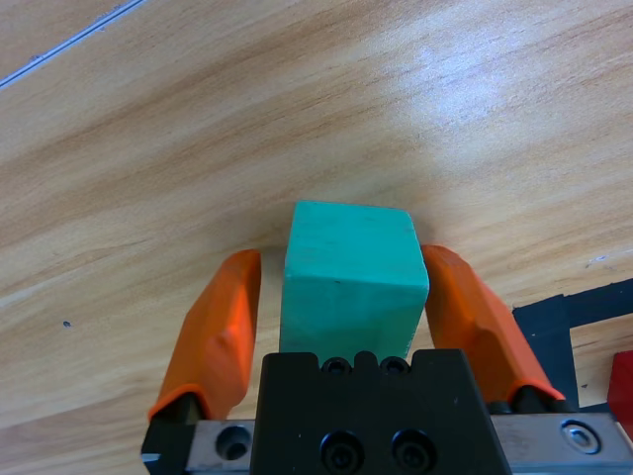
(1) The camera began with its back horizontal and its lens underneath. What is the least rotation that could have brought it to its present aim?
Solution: 33 degrees
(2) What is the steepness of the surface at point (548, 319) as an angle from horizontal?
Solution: 1 degree
